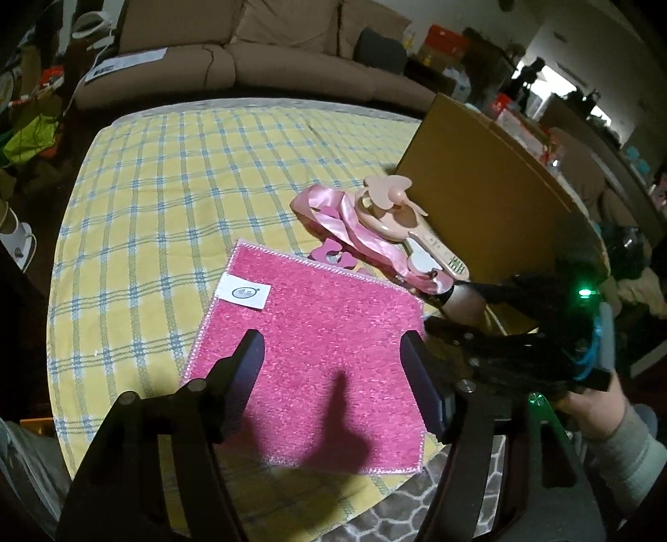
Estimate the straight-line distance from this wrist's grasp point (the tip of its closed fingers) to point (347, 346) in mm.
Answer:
56

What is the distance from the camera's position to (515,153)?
0.189m

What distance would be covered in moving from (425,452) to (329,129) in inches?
17.50

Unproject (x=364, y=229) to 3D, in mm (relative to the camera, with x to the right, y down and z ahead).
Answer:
(32, -39, 247)

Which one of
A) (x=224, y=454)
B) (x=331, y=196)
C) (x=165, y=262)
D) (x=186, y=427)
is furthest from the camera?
(x=331, y=196)

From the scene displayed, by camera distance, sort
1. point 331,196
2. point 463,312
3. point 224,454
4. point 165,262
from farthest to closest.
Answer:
point 331,196 > point 463,312 > point 165,262 > point 224,454

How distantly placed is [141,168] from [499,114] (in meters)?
0.965

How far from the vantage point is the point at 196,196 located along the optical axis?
0.721 ft

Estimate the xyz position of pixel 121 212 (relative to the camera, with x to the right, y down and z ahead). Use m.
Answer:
(-0.201, -0.055, 0.181)

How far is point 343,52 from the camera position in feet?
3.609

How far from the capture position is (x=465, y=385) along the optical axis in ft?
0.239

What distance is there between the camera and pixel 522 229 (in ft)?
0.684

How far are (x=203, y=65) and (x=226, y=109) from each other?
520mm

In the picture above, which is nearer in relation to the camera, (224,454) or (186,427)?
(186,427)

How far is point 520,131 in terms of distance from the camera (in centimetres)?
52.0

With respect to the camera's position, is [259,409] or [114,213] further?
[114,213]

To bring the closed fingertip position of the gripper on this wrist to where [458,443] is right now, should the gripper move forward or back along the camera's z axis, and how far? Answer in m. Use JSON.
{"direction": "back", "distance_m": 0.081}

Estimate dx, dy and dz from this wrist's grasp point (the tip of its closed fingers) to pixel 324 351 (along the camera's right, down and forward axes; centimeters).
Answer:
(-0.5, 2.2, 4.4)

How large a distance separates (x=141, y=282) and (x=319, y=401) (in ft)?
0.517

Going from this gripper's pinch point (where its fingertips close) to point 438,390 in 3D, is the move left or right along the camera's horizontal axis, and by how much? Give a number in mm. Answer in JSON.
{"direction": "right", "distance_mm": 35}

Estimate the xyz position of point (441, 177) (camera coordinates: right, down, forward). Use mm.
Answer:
(135, -113, 283)

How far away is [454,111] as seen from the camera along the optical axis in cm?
23.6

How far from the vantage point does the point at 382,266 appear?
23.9 centimetres

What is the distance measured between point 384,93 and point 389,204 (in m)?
1.078

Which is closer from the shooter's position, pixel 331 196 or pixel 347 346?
pixel 347 346

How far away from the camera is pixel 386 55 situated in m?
1.121

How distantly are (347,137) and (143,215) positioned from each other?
328 millimetres
